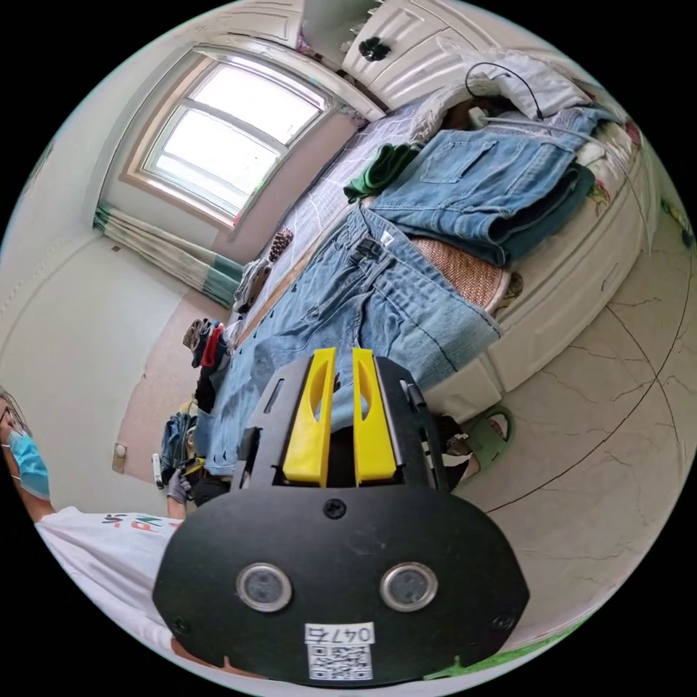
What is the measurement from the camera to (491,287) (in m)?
0.231

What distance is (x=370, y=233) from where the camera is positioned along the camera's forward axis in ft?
1.519

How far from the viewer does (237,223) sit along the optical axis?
208.7 cm

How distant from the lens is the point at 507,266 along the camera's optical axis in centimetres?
21.1

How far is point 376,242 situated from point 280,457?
430 millimetres

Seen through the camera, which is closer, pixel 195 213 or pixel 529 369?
pixel 529 369

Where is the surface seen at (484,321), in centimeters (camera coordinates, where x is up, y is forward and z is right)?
(3.4, 19.0, 14.2)

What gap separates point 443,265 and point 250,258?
288.8 cm

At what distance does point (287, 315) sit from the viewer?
0.692m

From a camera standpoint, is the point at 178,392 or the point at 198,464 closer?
the point at 198,464

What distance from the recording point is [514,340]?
1.135 ft

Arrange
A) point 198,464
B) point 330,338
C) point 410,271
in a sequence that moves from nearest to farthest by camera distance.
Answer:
1. point 410,271
2. point 330,338
3. point 198,464

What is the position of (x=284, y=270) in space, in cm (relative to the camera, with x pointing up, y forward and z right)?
(46.9, 107.2, -38.5)

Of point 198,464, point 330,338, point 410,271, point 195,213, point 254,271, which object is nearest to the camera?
point 410,271

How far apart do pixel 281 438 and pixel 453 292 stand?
0.875ft

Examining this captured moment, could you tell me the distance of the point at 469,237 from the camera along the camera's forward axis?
0.696 feet

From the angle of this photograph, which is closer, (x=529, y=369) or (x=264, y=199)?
(x=529, y=369)

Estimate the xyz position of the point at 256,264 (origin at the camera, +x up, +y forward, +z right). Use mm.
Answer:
(658, 1346, -710)

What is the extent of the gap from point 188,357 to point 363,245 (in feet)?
7.739

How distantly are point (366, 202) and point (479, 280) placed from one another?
1.980 ft

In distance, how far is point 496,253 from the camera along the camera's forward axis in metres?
0.202

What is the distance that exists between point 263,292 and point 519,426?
1.501 meters

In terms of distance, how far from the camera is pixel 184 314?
205.4cm
